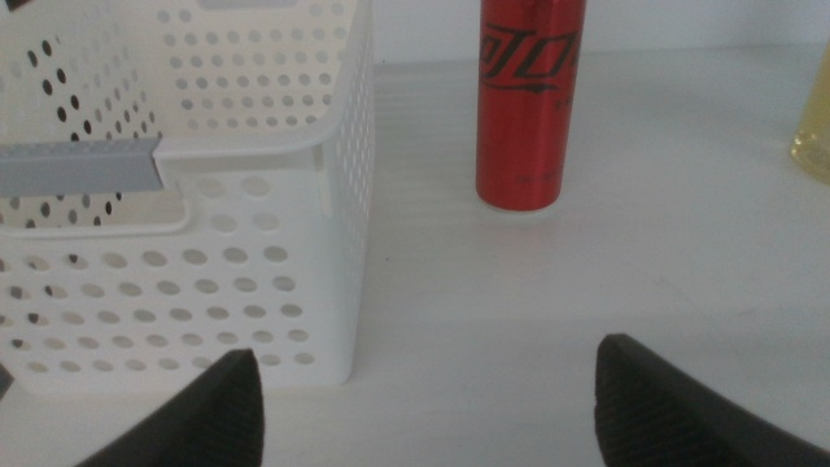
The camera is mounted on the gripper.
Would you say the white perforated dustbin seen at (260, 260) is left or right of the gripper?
Pretty sure it's left.
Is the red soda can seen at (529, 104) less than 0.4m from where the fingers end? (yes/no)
Yes.
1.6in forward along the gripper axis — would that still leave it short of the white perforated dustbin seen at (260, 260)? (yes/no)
Yes.
